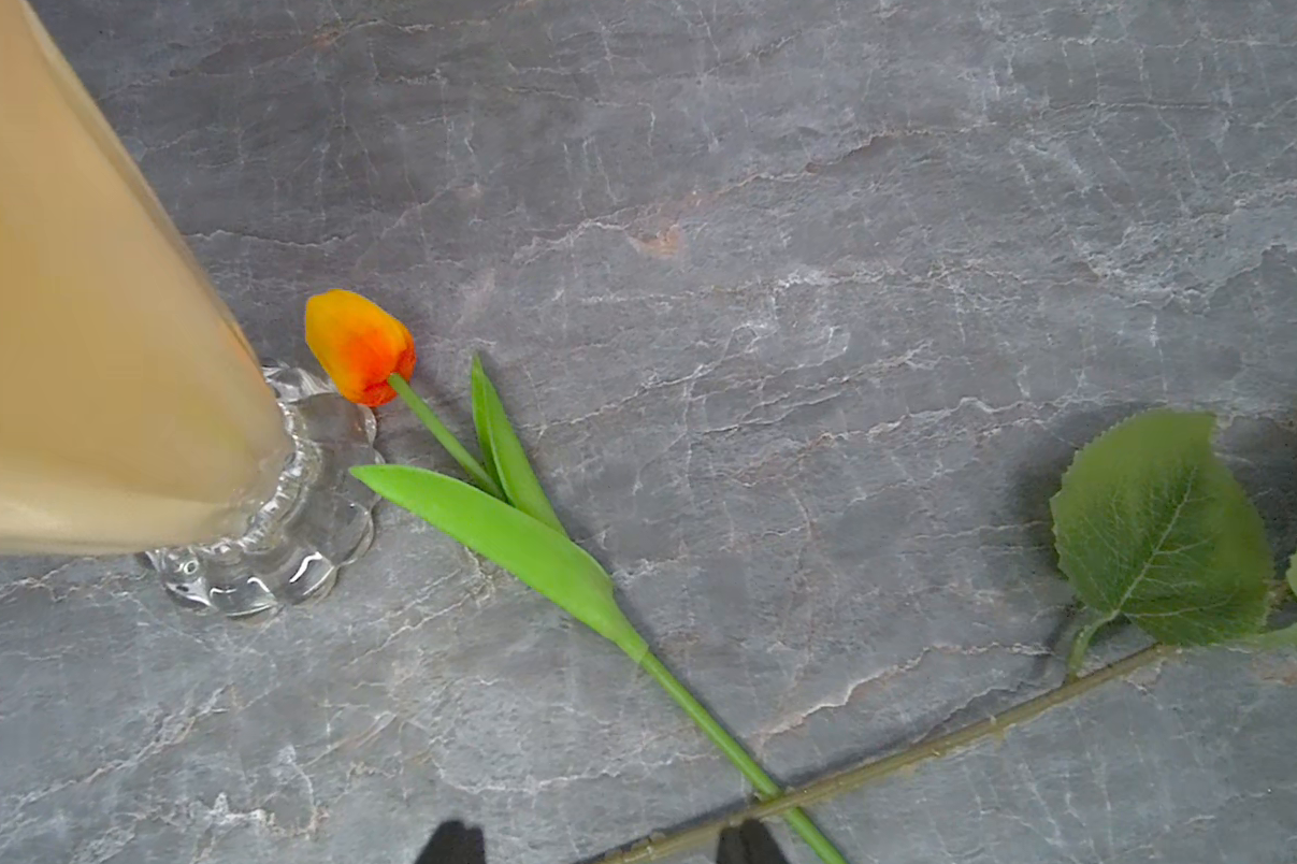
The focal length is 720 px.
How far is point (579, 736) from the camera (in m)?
0.242
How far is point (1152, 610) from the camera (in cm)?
23.4
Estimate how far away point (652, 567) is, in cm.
25.7
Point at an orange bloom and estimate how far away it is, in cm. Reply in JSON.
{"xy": [362, 346], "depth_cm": 25.3}
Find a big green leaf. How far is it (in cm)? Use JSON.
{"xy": [1157, 524], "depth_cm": 24.2}
